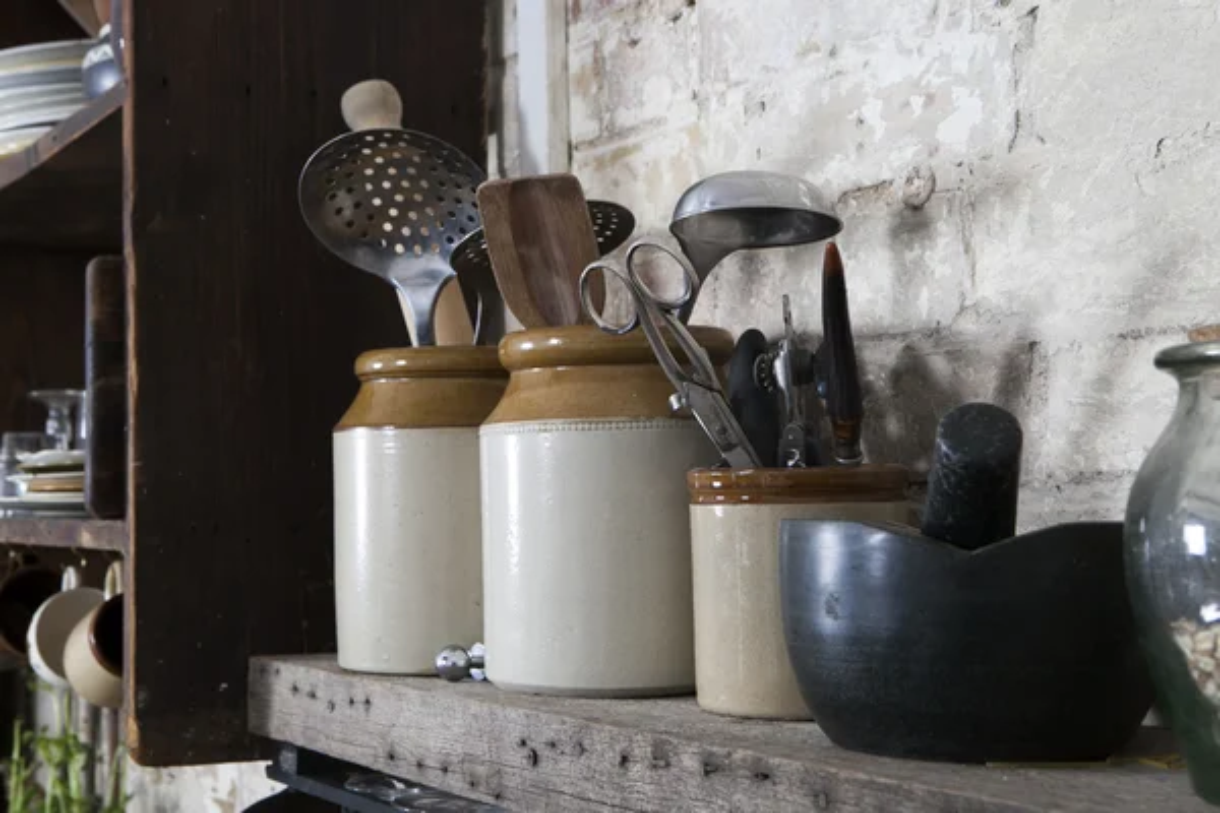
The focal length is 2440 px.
In the real world, how long is the ceramic crock located at (590, 517)? Round it.
Answer:
23 cm
In the real world, how long is the black mortar bowl? Round it.
Answer:
19 cm
will need to grip the ceramic crock located at (590, 517), how wide is it
Round it.
Answer:
13 cm
